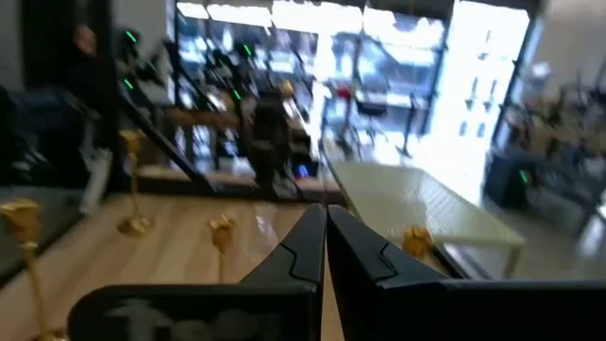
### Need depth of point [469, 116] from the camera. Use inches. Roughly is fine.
Approx. 166 inches.

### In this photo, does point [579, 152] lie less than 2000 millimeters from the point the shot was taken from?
No.

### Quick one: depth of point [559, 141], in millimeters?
Approx. 3252 millimeters.

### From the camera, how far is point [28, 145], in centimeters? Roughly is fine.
Approx. 73 centimeters.

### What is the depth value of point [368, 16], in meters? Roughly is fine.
Approx. 3.81 meters.

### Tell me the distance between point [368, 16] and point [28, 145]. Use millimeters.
Approx. 3885 millimeters.

